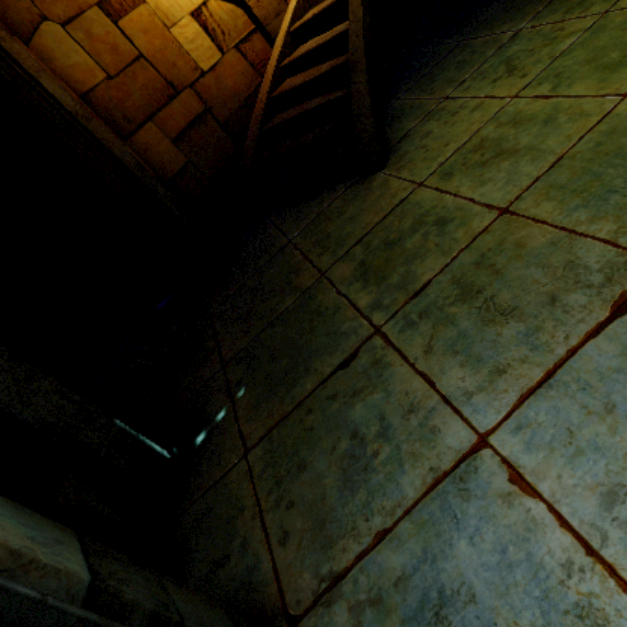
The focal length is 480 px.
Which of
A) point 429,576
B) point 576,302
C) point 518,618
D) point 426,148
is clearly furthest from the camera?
point 426,148

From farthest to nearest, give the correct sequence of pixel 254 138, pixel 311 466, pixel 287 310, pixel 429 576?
pixel 254 138 > pixel 287 310 > pixel 311 466 > pixel 429 576

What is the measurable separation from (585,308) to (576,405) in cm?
50

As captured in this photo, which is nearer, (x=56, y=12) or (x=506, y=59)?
(x=506, y=59)

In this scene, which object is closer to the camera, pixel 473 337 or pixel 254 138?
pixel 473 337

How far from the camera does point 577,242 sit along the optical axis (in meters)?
2.41

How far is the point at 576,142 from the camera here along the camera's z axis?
116 inches

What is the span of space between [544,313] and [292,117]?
179 inches

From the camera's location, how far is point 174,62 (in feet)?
20.1

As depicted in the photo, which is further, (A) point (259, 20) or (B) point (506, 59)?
(A) point (259, 20)

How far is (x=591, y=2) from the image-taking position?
4135mm

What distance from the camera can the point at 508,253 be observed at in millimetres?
2711

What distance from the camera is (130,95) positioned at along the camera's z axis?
5.77 metres

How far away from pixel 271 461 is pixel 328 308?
3.90ft

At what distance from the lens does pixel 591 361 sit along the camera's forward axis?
1.96 m

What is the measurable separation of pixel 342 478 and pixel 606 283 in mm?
1574

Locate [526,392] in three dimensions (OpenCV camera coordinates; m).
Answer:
(0.93, 0.33, 2.08)

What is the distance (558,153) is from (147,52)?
5187 millimetres

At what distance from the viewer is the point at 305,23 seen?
19.2 ft

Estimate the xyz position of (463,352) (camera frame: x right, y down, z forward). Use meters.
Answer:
(0.78, 0.19, 2.46)

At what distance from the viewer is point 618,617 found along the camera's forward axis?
1.42 metres

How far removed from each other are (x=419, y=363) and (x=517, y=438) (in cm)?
74

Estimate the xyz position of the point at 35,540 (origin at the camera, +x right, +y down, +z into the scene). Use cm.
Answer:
(-82, 67, 158)
